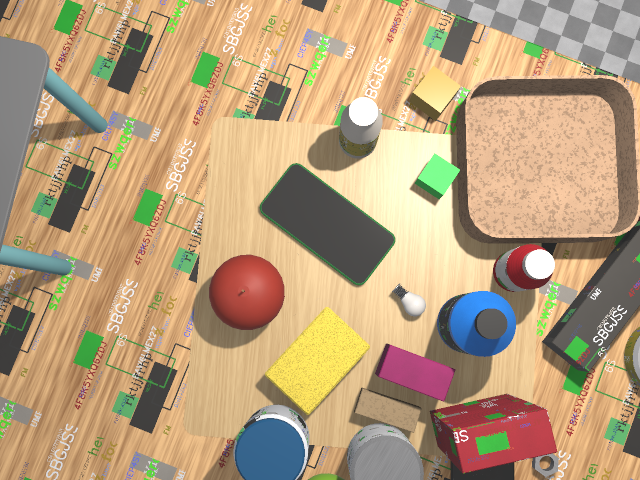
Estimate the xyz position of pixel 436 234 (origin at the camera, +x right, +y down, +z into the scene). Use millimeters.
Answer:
(135, -6, 957)

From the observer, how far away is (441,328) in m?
0.913

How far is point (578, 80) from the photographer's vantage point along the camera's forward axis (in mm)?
919

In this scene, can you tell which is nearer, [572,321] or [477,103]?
[572,321]

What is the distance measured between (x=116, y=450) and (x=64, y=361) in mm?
118

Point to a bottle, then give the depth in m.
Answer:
(477, 323), 0.802 m

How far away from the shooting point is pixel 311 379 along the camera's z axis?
2.982 feet

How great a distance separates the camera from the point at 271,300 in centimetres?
88.4

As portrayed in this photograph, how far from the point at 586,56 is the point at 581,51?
0.051 ft

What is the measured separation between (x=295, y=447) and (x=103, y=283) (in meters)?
0.308

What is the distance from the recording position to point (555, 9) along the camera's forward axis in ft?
5.932

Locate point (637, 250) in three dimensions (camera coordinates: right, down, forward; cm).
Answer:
(35.2, 1.2, 91.4)

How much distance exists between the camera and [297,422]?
0.854 metres

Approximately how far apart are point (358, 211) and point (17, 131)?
0.385 meters

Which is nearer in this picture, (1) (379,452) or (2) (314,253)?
(1) (379,452)

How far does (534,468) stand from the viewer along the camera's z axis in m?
0.919

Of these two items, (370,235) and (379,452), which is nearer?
(379,452)

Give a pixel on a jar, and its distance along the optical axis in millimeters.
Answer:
(272, 445), 812 millimeters

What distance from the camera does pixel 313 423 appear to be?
936 millimetres
